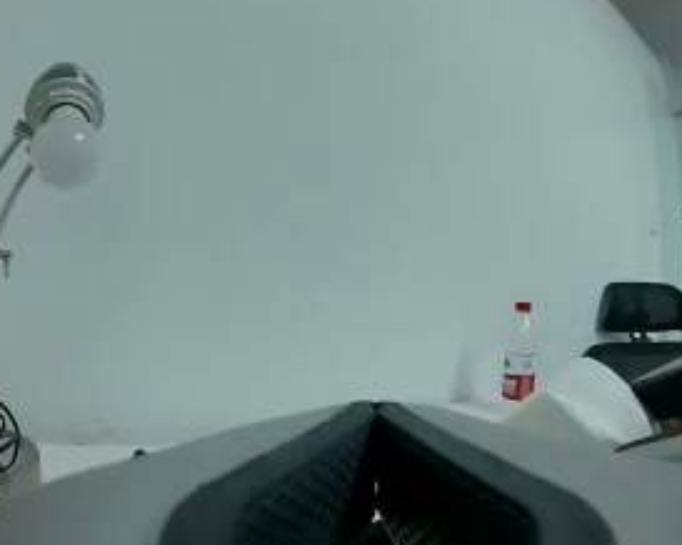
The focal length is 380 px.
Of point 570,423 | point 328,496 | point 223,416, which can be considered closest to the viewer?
point 328,496

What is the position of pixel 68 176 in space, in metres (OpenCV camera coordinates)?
(-0.177, -0.057, 0.212)

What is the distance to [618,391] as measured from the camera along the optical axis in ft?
0.626

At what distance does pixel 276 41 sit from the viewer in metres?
0.578

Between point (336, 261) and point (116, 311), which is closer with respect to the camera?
point (116, 311)

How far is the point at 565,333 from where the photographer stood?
99.6 centimetres

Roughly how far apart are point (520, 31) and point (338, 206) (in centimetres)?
83.7

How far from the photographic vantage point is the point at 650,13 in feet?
6.063

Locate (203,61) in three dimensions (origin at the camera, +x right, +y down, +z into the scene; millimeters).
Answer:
(-225, -329, 528)

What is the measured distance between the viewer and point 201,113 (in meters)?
0.533

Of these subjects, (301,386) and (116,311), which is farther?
(301,386)

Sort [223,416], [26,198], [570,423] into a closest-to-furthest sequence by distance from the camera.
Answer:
[570,423], [26,198], [223,416]

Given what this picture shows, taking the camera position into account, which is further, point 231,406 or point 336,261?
point 336,261

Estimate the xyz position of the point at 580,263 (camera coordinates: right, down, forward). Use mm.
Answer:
(734, -12, 1029)

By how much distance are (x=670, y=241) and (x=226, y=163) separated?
2.036m

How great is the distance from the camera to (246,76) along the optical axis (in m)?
0.560

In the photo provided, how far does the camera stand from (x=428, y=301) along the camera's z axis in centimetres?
74.5

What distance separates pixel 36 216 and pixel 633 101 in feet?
6.825

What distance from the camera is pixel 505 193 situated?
0.853 meters

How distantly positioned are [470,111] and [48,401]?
3.165ft

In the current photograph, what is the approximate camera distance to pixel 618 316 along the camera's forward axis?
1.094 metres

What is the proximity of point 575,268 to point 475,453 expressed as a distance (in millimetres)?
1155

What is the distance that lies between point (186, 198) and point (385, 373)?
46.3 centimetres
